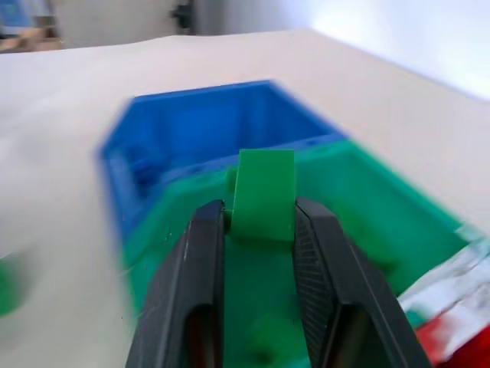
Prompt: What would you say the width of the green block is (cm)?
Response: Around 1.9 cm, I'd say.

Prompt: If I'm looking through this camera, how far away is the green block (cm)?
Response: Looks like 9.3 cm.

